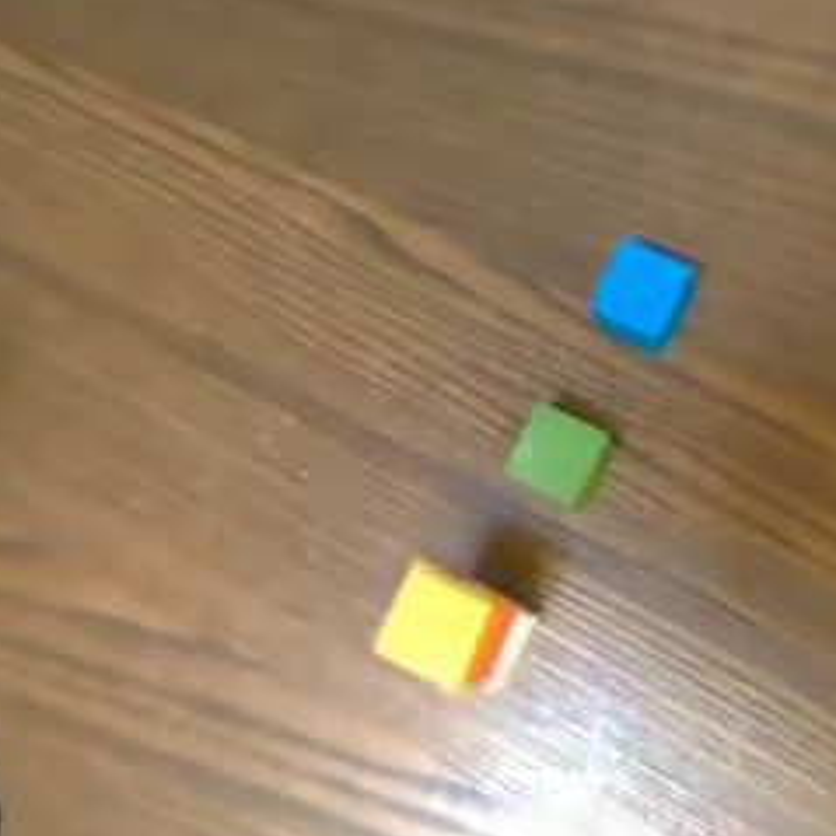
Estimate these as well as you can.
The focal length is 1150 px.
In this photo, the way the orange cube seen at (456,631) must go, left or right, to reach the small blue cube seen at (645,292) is right.
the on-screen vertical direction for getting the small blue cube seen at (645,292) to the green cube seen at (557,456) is down
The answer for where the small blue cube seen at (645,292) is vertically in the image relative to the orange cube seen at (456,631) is up.
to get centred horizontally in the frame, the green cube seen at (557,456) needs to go left.
